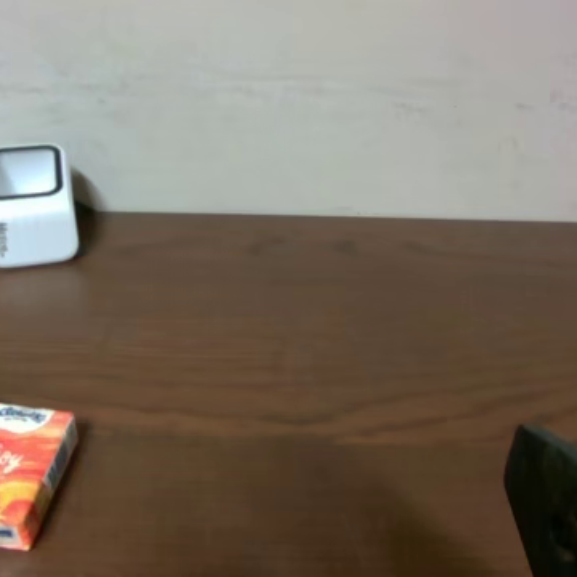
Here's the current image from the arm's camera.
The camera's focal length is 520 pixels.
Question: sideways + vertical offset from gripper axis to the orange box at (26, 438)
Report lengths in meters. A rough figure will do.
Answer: left by 0.11 m / down by 0.12 m

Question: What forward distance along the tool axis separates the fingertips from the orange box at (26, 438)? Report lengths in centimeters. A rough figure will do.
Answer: roughly 15 cm

